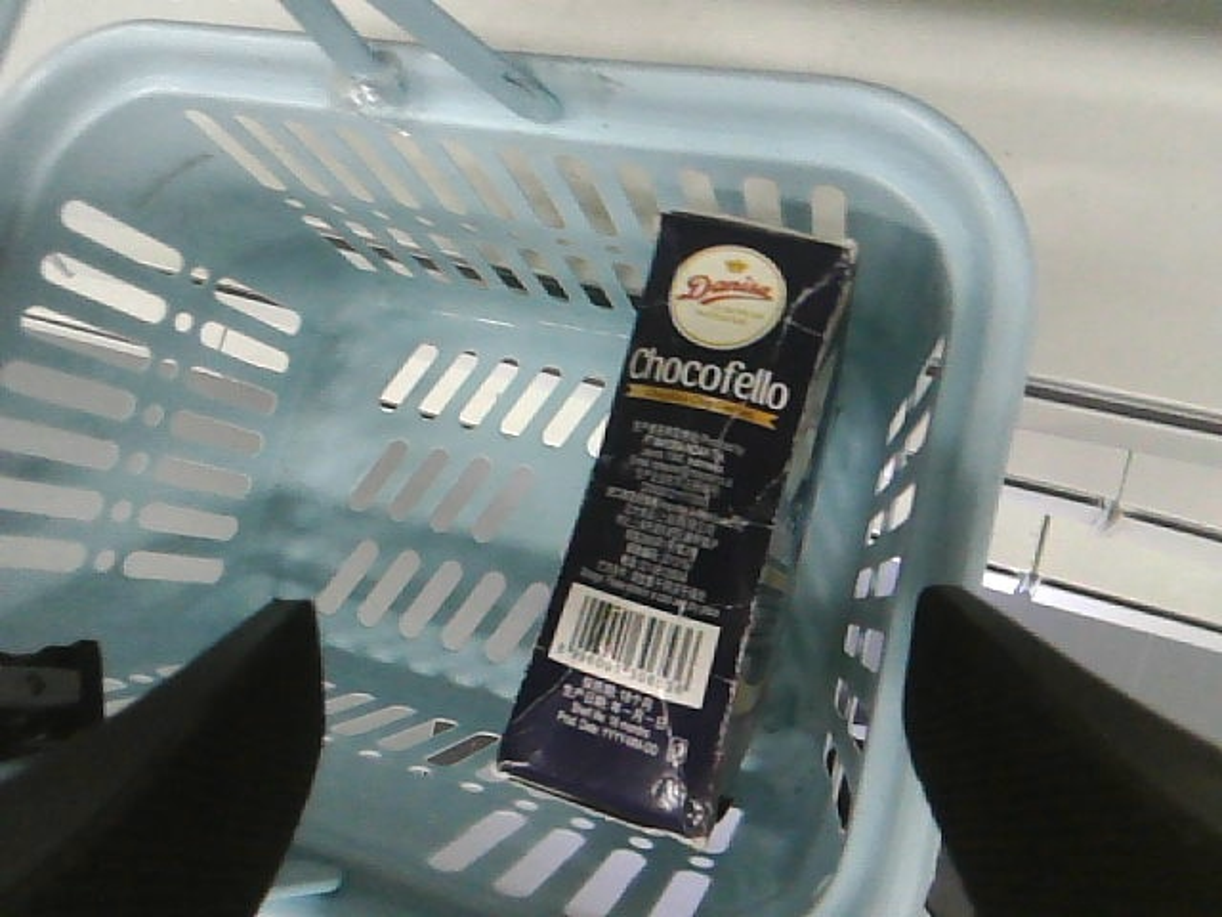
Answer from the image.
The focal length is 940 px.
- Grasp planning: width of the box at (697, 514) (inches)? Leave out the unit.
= 1.5
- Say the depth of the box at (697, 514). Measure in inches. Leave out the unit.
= 6.9
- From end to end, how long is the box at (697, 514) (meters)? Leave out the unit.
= 0.117
